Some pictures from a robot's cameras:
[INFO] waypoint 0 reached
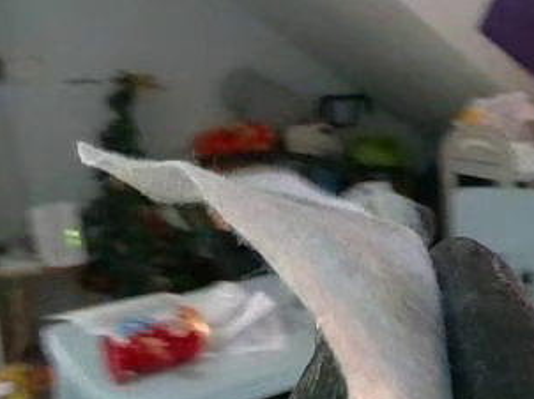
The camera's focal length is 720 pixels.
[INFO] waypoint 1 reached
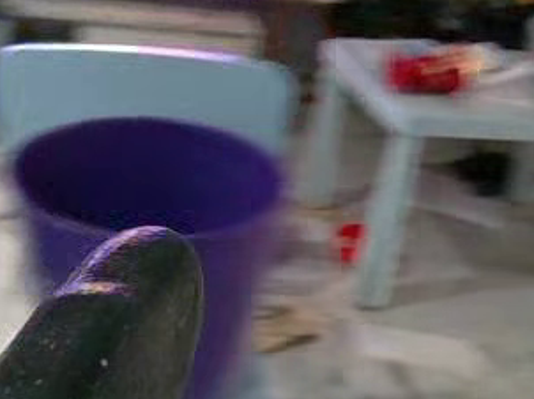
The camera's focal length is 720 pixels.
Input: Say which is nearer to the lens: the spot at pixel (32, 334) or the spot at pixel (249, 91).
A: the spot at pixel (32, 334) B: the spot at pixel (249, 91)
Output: A: the spot at pixel (32, 334)
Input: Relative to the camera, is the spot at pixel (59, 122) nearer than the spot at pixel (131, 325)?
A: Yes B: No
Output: B: No
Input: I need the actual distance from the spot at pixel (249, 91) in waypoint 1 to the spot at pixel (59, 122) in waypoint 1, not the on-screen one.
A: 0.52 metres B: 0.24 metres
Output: B: 0.24 metres
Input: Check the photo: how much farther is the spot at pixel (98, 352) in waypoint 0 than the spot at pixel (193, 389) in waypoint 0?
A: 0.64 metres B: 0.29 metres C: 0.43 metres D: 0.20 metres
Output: D: 0.20 metres
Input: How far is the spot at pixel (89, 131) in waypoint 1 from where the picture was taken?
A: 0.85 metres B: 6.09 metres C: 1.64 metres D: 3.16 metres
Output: A: 0.85 metres
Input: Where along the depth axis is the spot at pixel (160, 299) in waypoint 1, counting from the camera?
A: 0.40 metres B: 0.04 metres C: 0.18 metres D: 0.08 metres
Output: D: 0.08 metres
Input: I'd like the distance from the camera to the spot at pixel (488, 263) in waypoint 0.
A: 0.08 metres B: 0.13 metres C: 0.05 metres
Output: A: 0.08 metres
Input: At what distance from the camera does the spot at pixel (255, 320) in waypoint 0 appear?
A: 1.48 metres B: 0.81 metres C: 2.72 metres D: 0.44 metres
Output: A: 1.48 metres
